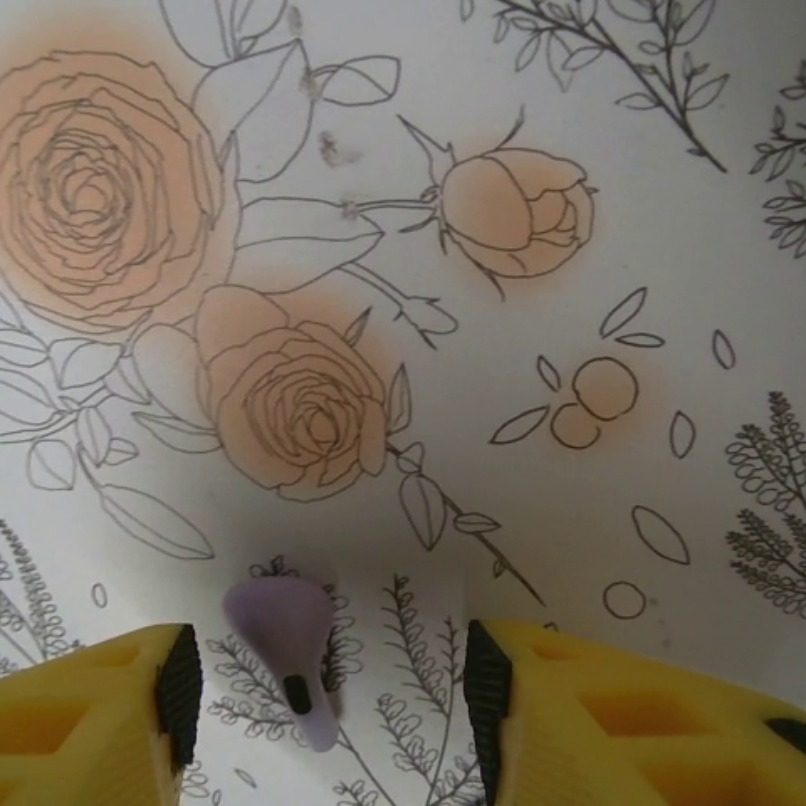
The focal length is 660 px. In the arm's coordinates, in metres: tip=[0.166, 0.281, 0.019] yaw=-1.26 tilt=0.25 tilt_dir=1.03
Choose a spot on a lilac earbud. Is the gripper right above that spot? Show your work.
Lilac earbud: at (281, 613)
Where the gripper would land: (341, 620)
Gap right in the picture ≈ -0.009 m
Gap up in the picture ≈ 0.003 m
Picture right, in the arm's axes = (cos(yaw), sin(yaw)) = (cos(-1.26), sin(-1.26)) = (0.306, -0.952)
Picture up, in the arm's axes = (-sin(yaw), cos(yaw)) = (0.952, 0.306)
Move = gap right * picture right + gap up * picture up = -0.009 * (0.306, -0.952) + 0.003 * (0.952, 0.306) = (0.000, 0.009) m
New position = tip + move = (0.166, 0.281) + (0.000, 0.009) = (0.166, 0.290) m
Distance to move = sqrt(0.000^2 + 0.009^2) = 0.009 m
Lined up (within 0.02 m)? 0.009 < 0.02, so yes
